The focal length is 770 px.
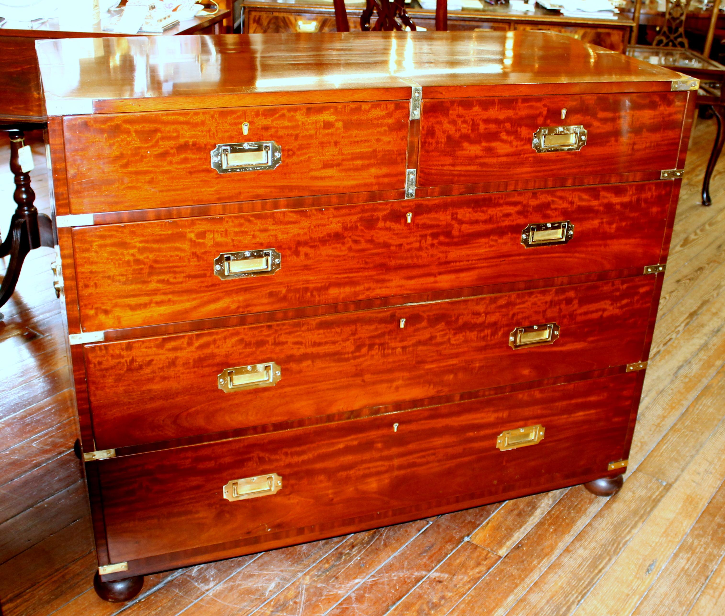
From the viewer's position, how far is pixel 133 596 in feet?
4.97

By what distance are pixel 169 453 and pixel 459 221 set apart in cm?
69

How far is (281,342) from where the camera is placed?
1.41 metres

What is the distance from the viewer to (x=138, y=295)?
4.21ft

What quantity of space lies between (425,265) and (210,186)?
432 millimetres

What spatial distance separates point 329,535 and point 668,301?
5.82 feet

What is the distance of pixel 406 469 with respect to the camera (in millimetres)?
1620

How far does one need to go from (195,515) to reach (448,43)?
1.14 m

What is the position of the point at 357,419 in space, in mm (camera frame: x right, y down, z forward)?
(-10, 221, 1529)

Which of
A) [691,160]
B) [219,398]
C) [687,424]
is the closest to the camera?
[219,398]

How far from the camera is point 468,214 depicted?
1443 mm

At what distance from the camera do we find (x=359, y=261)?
1.40 metres

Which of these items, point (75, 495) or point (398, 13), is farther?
point (398, 13)

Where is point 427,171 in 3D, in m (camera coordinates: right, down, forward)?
(0.12, -0.24, 1.37)

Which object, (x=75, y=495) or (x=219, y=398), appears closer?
(x=219, y=398)

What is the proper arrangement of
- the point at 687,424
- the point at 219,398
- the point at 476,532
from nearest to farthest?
the point at 219,398, the point at 476,532, the point at 687,424

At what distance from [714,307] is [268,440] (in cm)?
199

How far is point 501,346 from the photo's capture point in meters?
1.59

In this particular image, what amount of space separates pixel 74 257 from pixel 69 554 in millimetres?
740

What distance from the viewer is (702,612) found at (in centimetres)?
154

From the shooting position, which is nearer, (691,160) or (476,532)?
(476,532)

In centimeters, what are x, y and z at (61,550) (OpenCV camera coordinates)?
(-64, 51, 163)

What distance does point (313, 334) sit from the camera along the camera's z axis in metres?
1.42
